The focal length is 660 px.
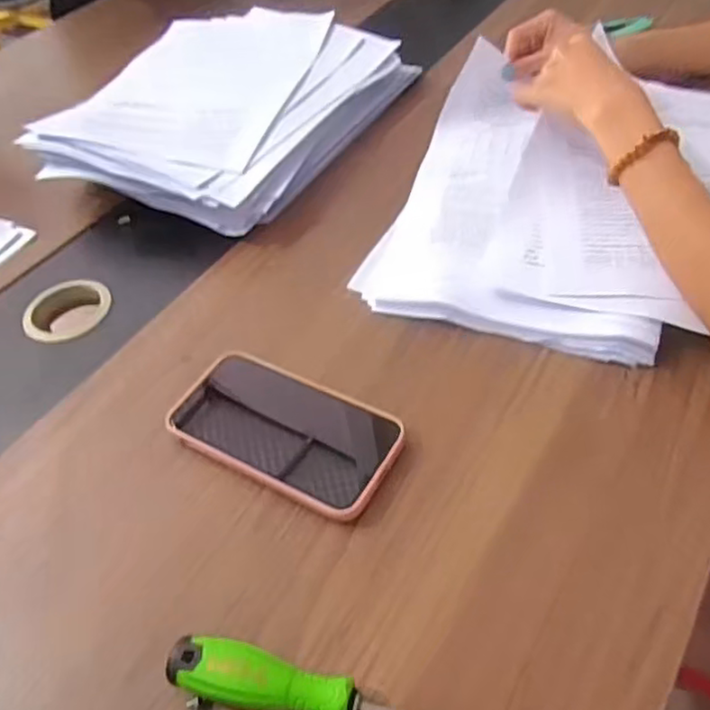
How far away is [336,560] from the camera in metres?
0.388

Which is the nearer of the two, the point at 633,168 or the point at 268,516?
the point at 268,516

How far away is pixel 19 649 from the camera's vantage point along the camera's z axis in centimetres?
38.1

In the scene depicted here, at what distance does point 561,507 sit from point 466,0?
3.628ft

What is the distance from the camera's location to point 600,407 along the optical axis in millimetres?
432

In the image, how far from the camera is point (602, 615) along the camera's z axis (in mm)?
347

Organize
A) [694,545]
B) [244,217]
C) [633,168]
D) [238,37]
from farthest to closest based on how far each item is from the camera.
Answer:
1. [238,37]
2. [244,217]
3. [633,168]
4. [694,545]

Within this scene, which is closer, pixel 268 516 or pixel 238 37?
pixel 268 516

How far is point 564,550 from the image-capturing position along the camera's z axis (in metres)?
0.370

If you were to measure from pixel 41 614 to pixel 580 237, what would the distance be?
445 millimetres

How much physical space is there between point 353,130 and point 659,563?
1.620 ft

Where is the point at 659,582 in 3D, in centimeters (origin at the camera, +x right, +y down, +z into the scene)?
(16.6, 12.4, 35.2)

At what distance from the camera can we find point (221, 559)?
15.71 inches

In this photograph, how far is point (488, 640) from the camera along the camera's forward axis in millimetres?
347

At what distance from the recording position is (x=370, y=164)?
63.9 cm

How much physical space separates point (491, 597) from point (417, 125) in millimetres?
489

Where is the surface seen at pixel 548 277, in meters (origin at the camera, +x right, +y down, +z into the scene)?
(0.145, -0.058, 0.487)

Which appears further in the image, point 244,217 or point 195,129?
point 195,129

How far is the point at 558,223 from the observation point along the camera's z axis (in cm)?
51.8

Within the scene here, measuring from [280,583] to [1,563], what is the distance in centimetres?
17.7

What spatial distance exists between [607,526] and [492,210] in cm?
27.8

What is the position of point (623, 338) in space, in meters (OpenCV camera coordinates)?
(0.187, -0.012, 0.450)

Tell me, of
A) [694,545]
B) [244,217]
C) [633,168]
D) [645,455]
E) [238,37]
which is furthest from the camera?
[238,37]
